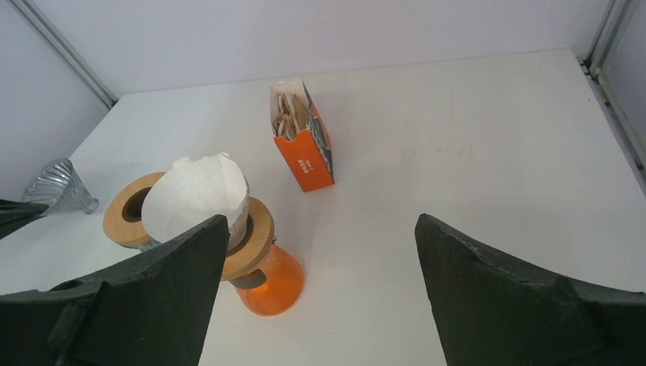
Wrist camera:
Query: Give the lateral move that would center the gripper on the white paper coffee filter at (200, 191). Measure in cm.
Result: 11.9 cm left
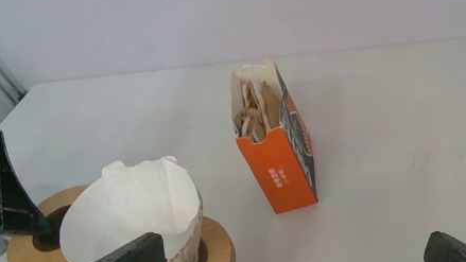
Query: Give the lateral move that would center the gripper on the white paper coffee filter at (141, 199). Measure in cm.
Result: 11.3 cm left
